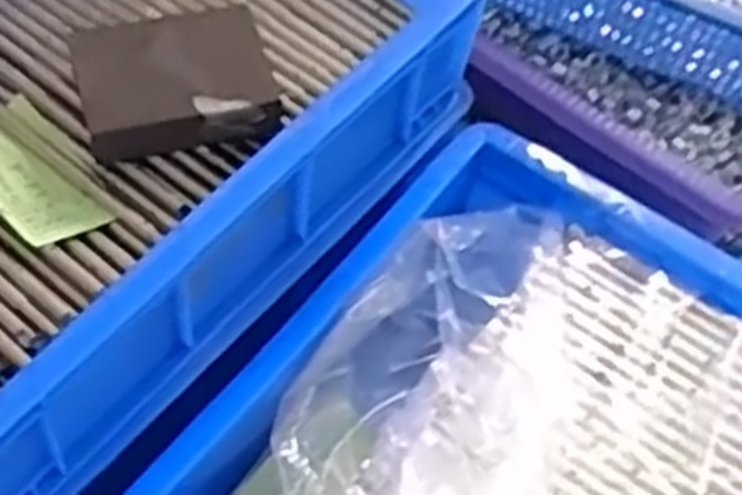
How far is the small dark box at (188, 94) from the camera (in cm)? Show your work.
Edges: (79, 100), (272, 65)
True size ≈ 10.0 cm
Size in the image = √((272 − 79)² + (100 − 65)²) = 196 px
Focal length ≈ 1100 px
Distance = focal length × true size / size in the image = 1100 × 10.0 / 196 = 56.1 cm
